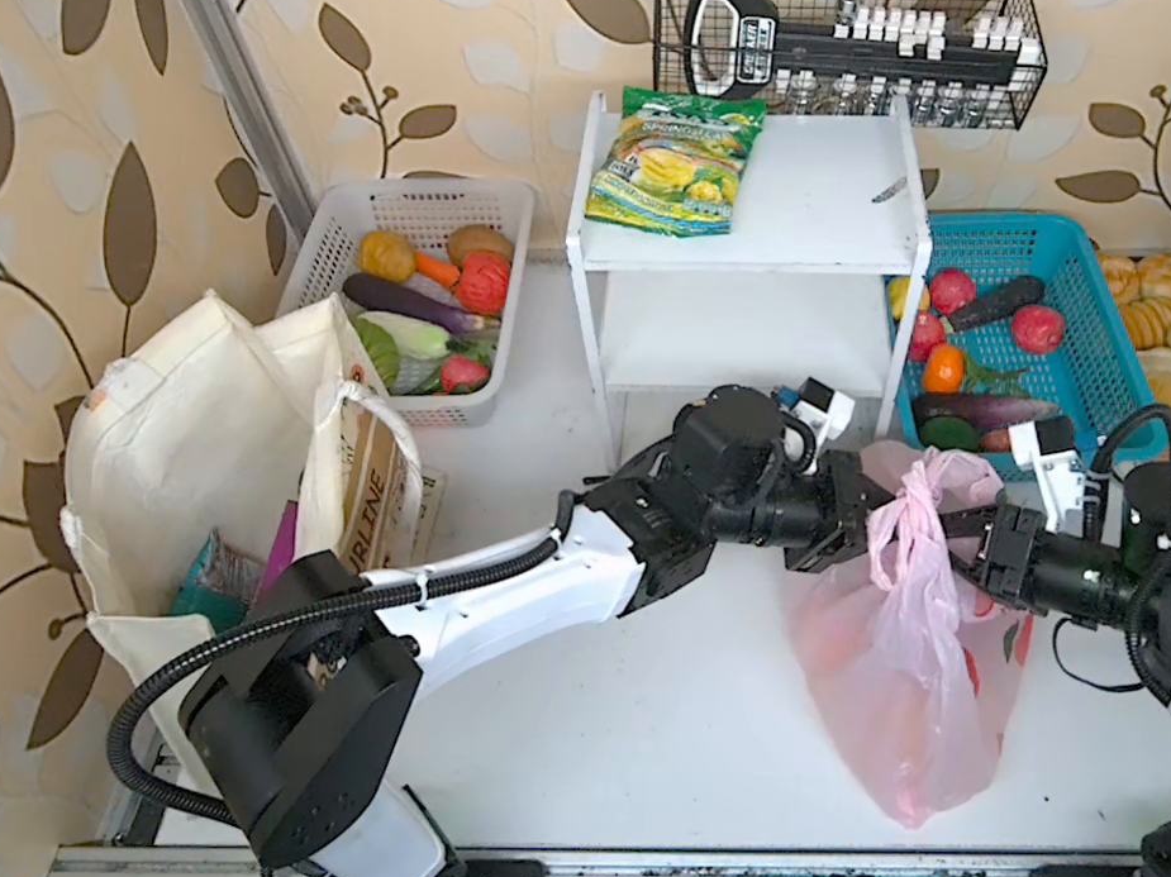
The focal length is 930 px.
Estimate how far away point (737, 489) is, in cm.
64.9
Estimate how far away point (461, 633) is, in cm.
48.7
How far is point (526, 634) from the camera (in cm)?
54.1
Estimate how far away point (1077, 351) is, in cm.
107.6
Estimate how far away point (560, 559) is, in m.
0.559
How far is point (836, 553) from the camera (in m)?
0.705
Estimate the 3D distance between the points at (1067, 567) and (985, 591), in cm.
6.0
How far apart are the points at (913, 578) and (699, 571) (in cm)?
15.6
